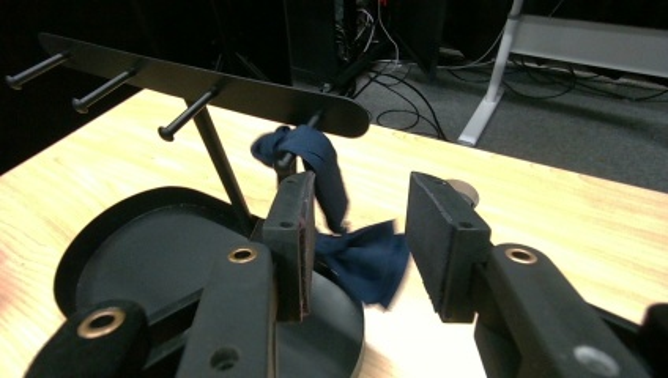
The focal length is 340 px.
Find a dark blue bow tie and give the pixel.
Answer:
(358, 260)

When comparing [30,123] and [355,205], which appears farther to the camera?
[30,123]

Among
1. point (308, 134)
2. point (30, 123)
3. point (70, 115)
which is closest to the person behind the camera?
point (308, 134)

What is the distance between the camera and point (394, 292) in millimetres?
198

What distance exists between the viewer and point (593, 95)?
1.556 m

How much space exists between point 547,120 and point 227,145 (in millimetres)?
1476

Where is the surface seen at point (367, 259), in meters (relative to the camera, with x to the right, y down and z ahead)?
(0.021, 0.043, 0.210)

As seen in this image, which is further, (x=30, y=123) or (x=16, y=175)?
(x=30, y=123)

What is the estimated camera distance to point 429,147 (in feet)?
1.379

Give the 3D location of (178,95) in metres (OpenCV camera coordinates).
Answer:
(-0.096, -0.058, 0.211)

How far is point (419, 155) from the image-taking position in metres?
0.413

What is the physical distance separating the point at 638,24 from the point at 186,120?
1941mm

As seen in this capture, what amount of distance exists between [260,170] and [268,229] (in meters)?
0.354

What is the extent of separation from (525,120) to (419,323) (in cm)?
147.7

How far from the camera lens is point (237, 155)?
0.446 metres

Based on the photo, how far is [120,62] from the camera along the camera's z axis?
214 millimetres

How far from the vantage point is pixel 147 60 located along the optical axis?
20.2 cm

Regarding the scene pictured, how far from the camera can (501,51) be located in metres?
1.382
